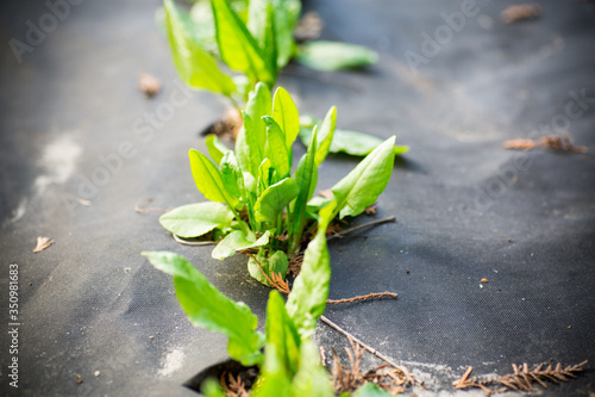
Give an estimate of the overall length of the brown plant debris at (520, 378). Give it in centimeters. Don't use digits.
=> Seven centimetres.
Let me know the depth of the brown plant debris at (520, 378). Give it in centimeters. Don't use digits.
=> Thirty centimetres.
